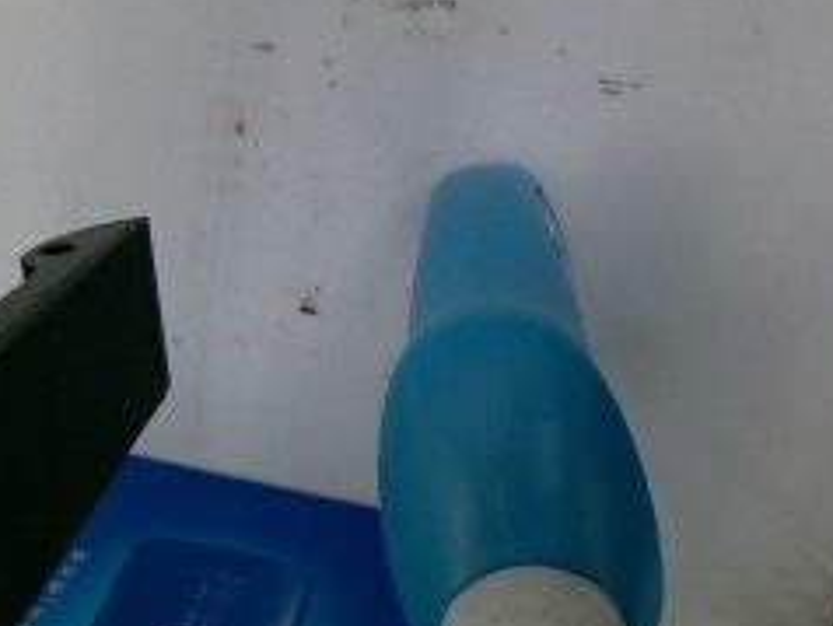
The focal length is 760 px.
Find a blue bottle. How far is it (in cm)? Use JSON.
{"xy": [519, 515], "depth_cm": 13.1}
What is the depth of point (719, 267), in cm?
29.6
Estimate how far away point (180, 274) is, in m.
0.303
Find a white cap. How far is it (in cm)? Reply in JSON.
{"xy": [530, 606], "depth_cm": 12.3}
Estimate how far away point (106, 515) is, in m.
0.291
